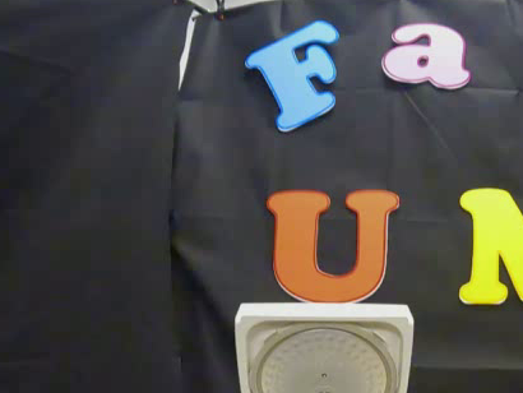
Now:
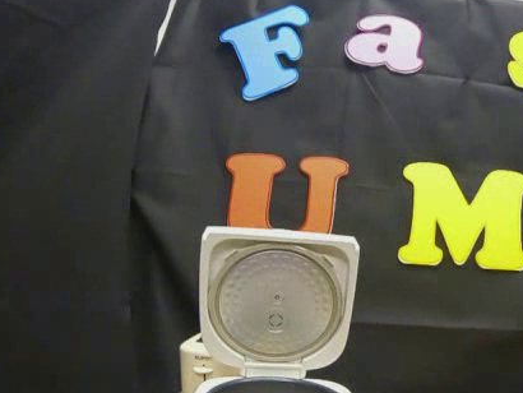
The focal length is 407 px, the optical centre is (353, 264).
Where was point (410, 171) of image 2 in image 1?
[467, 200]
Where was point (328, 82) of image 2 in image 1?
[369, 104]
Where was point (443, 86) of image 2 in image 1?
[494, 99]
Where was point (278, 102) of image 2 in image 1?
[317, 131]
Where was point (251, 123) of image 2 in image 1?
[290, 156]
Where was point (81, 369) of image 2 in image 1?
out of view
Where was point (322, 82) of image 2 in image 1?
[362, 105]
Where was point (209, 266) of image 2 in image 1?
[247, 347]
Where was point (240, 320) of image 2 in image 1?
out of view
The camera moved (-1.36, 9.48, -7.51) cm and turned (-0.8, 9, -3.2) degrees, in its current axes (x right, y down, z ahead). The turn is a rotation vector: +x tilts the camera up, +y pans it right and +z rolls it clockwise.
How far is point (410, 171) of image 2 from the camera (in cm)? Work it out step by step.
Same point in image 1: (467, 200)
Lens distortion: too large to triangulate
Depth: about 94.9 cm
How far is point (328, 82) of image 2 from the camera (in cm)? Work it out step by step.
Same point in image 1: (369, 104)
Lens distortion: too large to triangulate
Depth: about 96.2 cm
